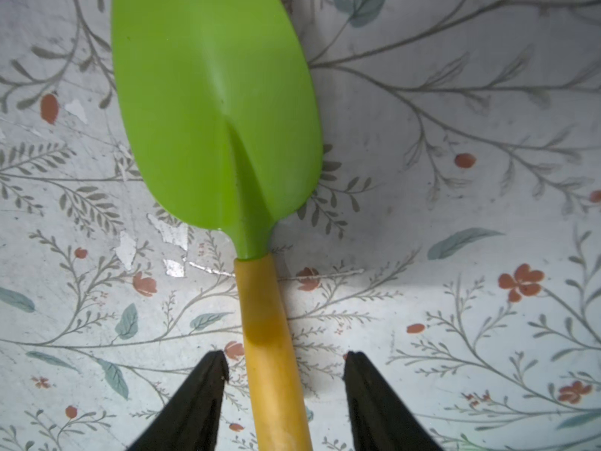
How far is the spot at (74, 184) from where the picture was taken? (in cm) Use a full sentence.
From where the picture was taken, the spot at (74, 184) is about 10.7 centimeters away.
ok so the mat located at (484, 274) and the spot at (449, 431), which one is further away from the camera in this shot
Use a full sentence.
In terms of distance to the camera, between the mat located at (484, 274) and the spot at (449, 431) the larger belongs to the spot at (449, 431).
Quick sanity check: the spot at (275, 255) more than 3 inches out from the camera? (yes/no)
yes
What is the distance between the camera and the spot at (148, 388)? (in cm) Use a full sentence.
Along the camera's viewing axis, the spot at (148, 388) is 14.7 centimeters out.
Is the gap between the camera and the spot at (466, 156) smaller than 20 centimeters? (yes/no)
yes
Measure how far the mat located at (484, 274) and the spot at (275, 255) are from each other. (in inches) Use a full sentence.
From the mat located at (484, 274) to the spot at (275, 255) it is 3.9 inches.
